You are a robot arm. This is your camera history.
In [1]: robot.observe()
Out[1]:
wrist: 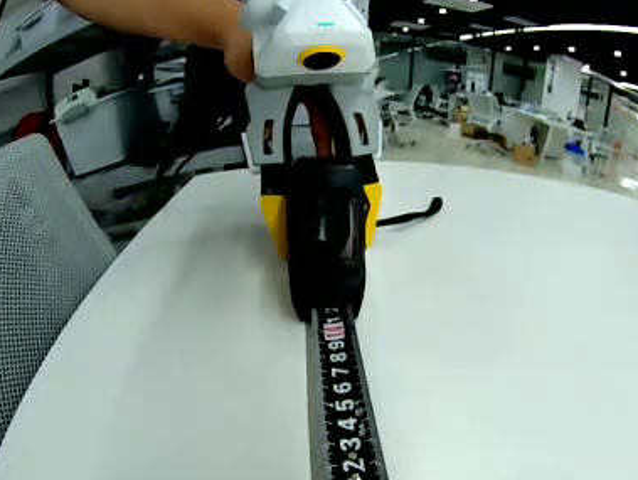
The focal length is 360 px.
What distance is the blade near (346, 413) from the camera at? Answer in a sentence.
The camera is 13.3 cm from the blade near (346, 413).
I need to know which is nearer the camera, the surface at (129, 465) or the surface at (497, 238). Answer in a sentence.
The nearer one is the surface at (129, 465).
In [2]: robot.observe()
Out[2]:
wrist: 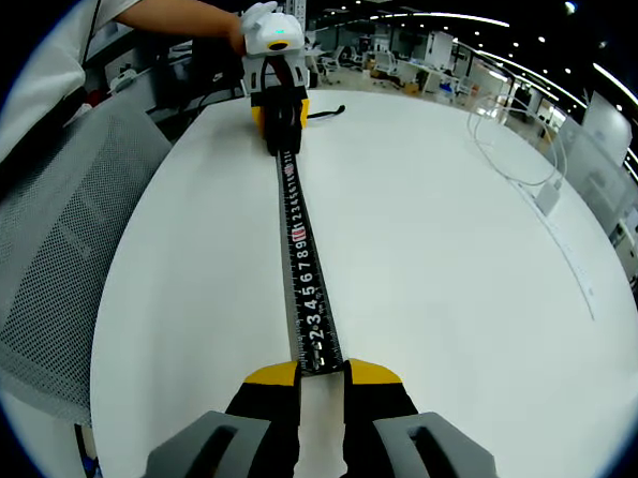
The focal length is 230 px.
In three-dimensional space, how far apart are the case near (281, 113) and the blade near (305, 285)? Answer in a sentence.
I get 21.8 cm.
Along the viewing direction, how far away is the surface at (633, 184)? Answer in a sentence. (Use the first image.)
It's roughly 311.6 cm from the lens.
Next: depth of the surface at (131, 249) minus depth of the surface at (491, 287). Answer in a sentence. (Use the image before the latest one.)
The surface at (131, 249) is 9.3 cm farther back.
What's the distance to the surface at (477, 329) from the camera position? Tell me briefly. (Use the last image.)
13.5 cm.
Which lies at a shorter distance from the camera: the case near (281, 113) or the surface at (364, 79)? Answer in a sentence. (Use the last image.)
Pretty sure it's the case near (281, 113).
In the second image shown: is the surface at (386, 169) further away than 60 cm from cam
No
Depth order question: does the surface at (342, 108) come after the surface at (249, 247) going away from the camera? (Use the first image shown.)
No
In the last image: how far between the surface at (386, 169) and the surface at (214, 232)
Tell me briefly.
Approximately 20.4 cm.
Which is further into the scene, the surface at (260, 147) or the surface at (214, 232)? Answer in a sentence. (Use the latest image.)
The more distant is the surface at (260, 147).
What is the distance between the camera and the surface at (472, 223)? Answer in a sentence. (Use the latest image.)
The camera is 20.8 cm from the surface at (472, 223).
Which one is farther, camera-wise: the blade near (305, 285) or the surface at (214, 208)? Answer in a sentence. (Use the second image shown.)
The farther one is the surface at (214, 208).
